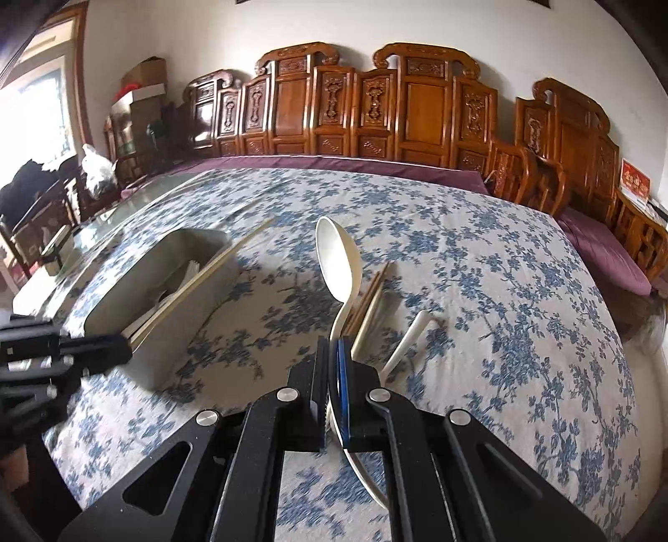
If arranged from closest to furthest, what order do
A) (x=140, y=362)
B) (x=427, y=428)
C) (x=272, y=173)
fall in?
(x=427, y=428), (x=140, y=362), (x=272, y=173)

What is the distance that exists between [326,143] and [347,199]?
2.929ft

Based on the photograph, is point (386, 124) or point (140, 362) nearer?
point (140, 362)

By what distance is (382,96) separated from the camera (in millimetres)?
981

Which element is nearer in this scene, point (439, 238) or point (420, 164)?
point (439, 238)

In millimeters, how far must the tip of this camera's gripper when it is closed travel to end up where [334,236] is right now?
71

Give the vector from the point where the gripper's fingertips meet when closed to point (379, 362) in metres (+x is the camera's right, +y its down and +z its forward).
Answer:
(0.040, 0.036, 0.091)

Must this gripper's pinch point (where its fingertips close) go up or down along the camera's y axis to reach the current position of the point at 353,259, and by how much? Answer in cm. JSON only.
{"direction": "up", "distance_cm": 4.8}

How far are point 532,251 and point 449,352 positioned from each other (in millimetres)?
292

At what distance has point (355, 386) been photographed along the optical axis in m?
0.086

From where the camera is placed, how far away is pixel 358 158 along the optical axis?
111.4cm

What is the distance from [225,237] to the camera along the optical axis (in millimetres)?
298

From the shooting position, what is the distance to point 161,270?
0.304 m

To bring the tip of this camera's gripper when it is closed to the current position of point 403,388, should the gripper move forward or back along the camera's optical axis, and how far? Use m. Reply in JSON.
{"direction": "forward", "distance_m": 0.069}

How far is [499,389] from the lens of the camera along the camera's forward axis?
18.4 cm

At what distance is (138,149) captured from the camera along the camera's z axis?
1.263 m

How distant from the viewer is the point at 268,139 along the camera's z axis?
127.5 cm

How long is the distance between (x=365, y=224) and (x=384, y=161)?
814 millimetres

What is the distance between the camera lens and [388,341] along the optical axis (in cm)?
23.7

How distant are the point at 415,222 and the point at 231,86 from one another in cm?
158.7

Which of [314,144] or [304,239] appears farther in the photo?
[314,144]

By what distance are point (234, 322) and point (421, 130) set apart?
3.827ft

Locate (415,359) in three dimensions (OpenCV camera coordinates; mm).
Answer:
(76, 71, 219)

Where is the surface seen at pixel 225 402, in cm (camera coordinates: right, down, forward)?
(-9.2, 10.4, 19.0)

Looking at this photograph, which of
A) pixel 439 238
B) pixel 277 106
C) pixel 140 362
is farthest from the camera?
pixel 277 106

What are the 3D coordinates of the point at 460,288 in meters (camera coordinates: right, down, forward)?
(0.155, 0.009, 0.285)

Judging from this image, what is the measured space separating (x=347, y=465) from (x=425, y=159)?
122.1 centimetres
